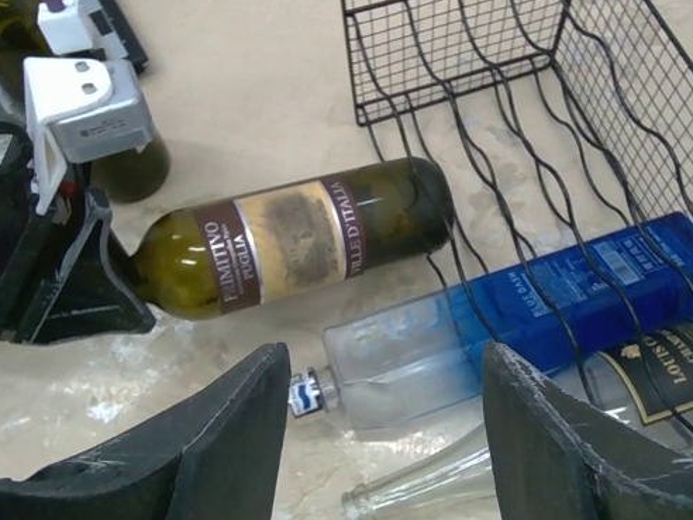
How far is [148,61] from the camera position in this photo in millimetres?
603

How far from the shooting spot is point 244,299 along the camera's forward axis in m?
0.390

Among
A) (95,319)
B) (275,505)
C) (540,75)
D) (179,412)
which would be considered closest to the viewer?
(179,412)

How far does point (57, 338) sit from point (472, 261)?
30.8cm

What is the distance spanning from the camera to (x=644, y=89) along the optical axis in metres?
0.559

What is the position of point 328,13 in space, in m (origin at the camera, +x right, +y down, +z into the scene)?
(-0.017, -0.249, 0.630)

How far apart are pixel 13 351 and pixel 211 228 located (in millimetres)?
241

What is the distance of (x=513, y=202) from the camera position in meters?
0.521

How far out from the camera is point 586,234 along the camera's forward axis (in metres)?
0.501

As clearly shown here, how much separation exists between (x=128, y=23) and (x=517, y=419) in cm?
63.4

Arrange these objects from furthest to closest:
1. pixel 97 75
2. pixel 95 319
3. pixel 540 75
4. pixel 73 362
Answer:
pixel 540 75 > pixel 73 362 > pixel 95 319 > pixel 97 75

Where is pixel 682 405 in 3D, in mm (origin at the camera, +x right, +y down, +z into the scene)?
(202, 87, 350)

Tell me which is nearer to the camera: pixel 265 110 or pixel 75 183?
pixel 75 183

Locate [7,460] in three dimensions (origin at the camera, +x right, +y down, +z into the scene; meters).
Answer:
(-0.254, 0.151, 0.469)

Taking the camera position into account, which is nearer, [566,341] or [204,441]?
[204,441]

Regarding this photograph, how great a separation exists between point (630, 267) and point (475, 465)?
0.170 m

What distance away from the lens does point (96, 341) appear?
502mm

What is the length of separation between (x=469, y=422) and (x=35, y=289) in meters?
0.297

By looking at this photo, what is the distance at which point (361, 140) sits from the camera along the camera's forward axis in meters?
0.562

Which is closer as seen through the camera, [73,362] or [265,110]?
[73,362]

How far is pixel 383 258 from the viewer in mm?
423

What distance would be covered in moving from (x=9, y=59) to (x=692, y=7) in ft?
1.987

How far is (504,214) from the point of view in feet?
1.641
